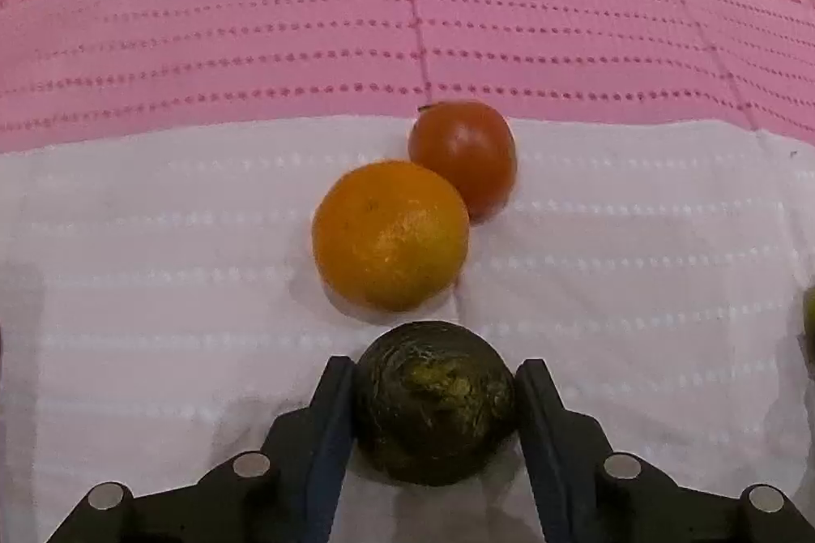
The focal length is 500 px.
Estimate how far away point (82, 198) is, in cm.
14.5
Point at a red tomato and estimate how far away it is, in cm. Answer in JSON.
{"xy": [456, 138], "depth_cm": 13.4}
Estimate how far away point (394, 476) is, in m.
0.110
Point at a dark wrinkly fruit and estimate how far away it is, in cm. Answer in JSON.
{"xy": [433, 391], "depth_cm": 10.3}
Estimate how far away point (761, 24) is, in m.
0.232
